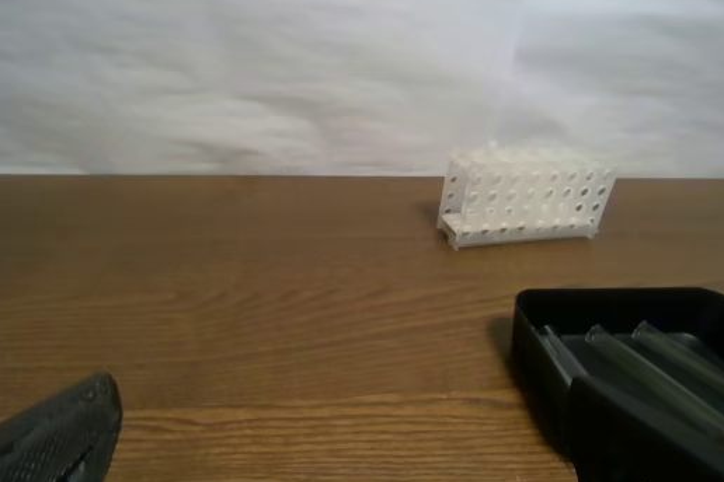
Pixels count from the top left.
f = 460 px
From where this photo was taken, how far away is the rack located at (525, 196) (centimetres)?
46.6 centimetres

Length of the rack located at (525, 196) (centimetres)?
17.8 centimetres

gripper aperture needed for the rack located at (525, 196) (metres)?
0.101 metres

